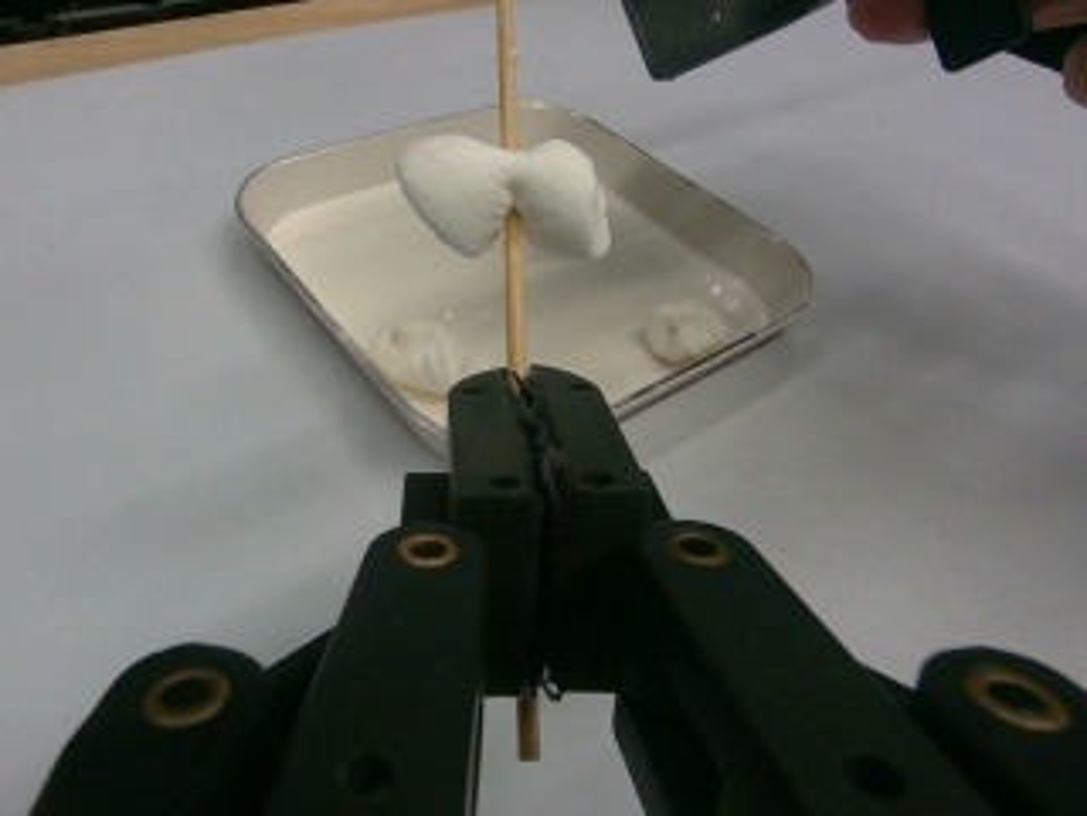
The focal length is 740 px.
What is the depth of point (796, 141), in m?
0.338
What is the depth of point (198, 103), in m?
0.322
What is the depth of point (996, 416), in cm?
22.4
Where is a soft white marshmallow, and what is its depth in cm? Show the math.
Position in the image: (684, 331)
Edge pixels: (647, 343), (721, 318)
Size in pixels = sqrt((721 - 647)^2 + (343 - 318)^2) = 78 px
Real size: about 2.2 cm
Depth = focal length * real size / size in pixels = 740 * 2.2 / 78 = 20.9 cm
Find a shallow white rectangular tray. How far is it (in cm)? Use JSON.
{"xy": [365, 263], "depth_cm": 24.9}
